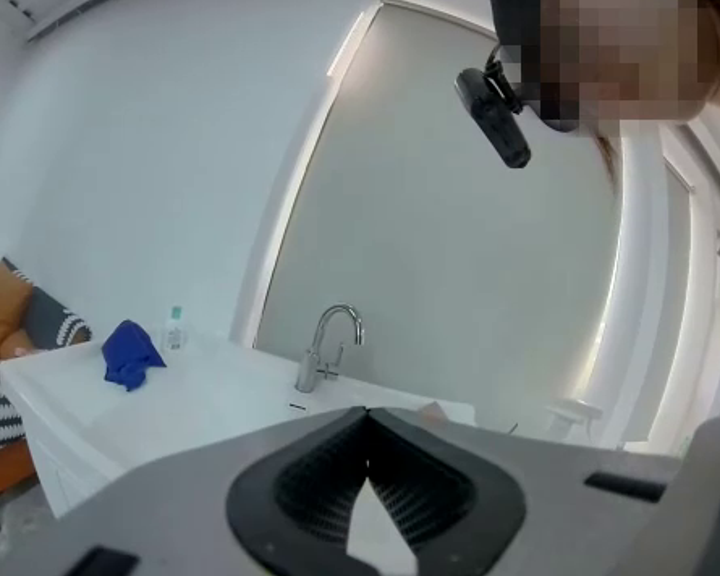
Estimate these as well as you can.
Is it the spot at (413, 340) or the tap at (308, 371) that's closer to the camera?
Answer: the tap at (308, 371)
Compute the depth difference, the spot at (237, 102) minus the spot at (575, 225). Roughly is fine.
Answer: -22 cm
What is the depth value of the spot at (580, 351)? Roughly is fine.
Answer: 92 cm
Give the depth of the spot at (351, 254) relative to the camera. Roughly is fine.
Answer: 87 cm
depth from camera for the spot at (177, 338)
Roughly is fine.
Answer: 58 cm
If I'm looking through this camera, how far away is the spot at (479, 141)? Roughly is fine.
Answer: 87 cm
